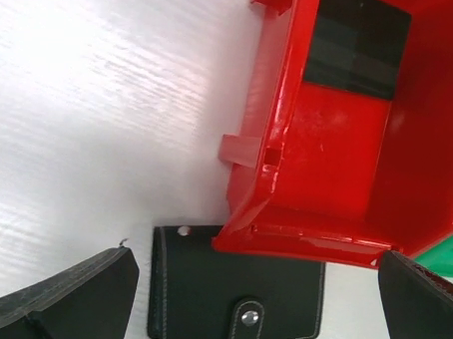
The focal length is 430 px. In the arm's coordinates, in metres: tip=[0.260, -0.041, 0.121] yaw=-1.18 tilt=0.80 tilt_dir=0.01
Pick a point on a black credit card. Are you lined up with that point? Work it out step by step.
Black credit card: pixel (354, 40)
Going straight down, the gripper lands at: (194, 207)
Gap right in the picture: about 0.099 m
Gap up in the picture: about 0.100 m
Picture right, in the arm's axes = (cos(yaw), sin(yaw)) = (cos(-1.18), sin(-1.18)) = (0.381, -0.925)
Picture up, in the arm's axes = (-sin(yaw), cos(yaw)) = (0.925, 0.381)
Move = gap right * picture right + gap up * picture up = 0.099 * (0.381, -0.925) + 0.100 * (0.925, 0.381) = (0.130, -0.053) m
Goal = tip + move = (0.260, -0.041) + (0.130, -0.053) = (0.390, -0.094) m
Length of the move = sqrt(0.130^2 + (-0.053)^2) = 0.140 m
Lined up (within 0.02 m)? 0.140 >= 0.02, so no
